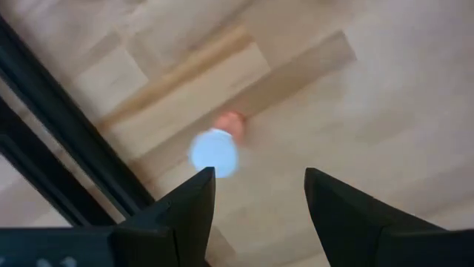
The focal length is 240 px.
the white cap at (x=215, y=150) offset above or below gripper aim (wrist camera): 0.1 inches up.
the white cap at (x=215, y=150) side relative to gripper (left/right): Left.
depth of the white cap at (x=215, y=150): 5.2 inches.
